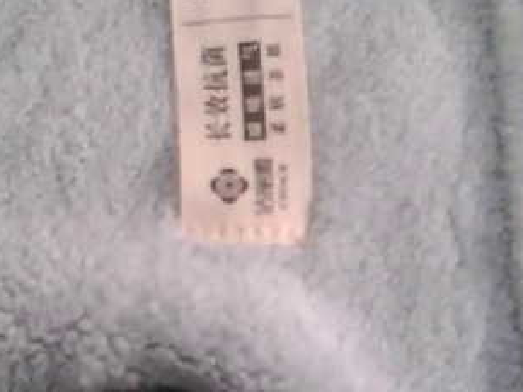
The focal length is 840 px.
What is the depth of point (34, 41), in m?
0.122
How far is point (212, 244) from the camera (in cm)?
11.5
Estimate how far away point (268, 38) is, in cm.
12.0
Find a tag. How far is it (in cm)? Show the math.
Position in the image: (235, 69)
Edges: (174, 77), (306, 68)
Apparent size = sqrt((306 - 174)^2 + (77 - 68)^2) = 132 px
Real size ≈ 1.9 cm
Distance from the camera = focal length * real size / apparent size = 840 * 1.9 / 132 = 12.1 cm
